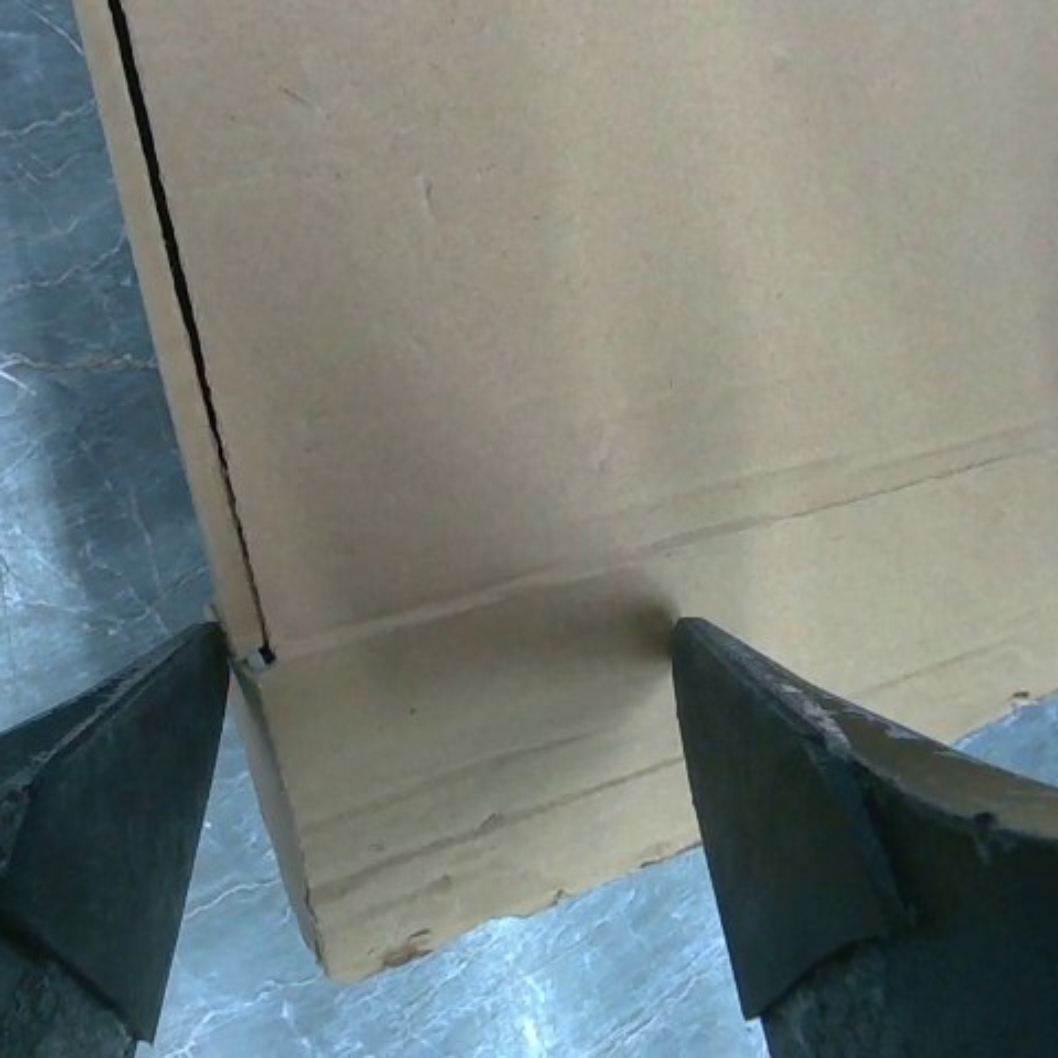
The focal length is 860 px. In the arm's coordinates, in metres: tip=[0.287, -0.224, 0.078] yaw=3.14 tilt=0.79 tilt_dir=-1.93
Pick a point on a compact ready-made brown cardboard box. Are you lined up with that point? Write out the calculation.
Compact ready-made brown cardboard box: at (578, 320)
Spot straight below the gripper: (438, 638)
Offset right in the image ≈ 0.024 m
Offset up in the image ≈ 0.053 m
Image right, in the arm's axes = (cos(yaw), sin(yaw)) = (cos(3.14), sin(3.14)) = (-1.000, 0.002)
Image up, in the arm's axes = (-sin(yaw), cos(yaw)) = (-0.002, -1.000)
Move = offset right × image right + offset up × image up = 0.024 × (-1.000, 0.002) + 0.053 × (-0.002, -1.000) = (-0.024, -0.053) m
Goal = tip + move = (0.287, -0.224) + (-0.024, -0.053) = (0.263, -0.277) m
Distance to move = √((-0.024)² + (-0.053)²) = 0.058 m
Lined up (within 0.02 m)? 0.058 ≥ 0.02, so no
